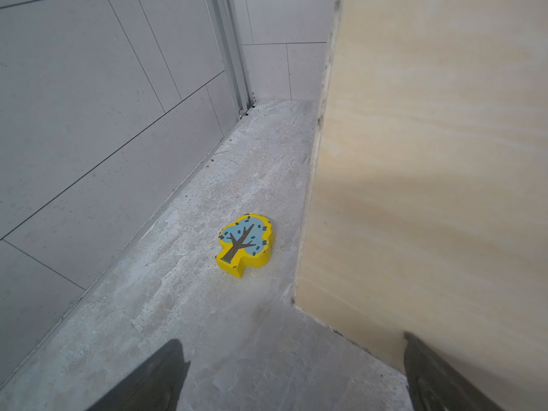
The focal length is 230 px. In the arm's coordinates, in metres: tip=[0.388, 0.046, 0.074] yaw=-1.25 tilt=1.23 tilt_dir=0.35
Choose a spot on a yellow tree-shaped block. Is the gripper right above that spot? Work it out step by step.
Yellow tree-shaped block: at (246, 238)
Going straight down, the gripper lands at: (304, 380)
Offset right in the image: about -0.048 m
Offset up in the image: about 0.096 m
Image right, in the arm's axes = (cos(yaw), sin(yaw)) = (cos(-1.25), sin(-1.25)) = (0.315, -0.949)
Image up, in the arm's axes = (-sin(yaw), cos(yaw)) = (0.949, 0.315)
Move = offset right * image right + offset up * image up = -0.048 * (0.315, -0.949) + 0.096 * (0.949, 0.315) = (0.076, 0.076) m
Goal = tip + move = (0.388, 0.046) + (0.076, 0.076) = (0.464, 0.122) m
Length of the move = sqrt(0.076^2 + 0.076^2) = 0.107 m
Lined up (within 0.02 m)? 0.107 >= 0.02, so no
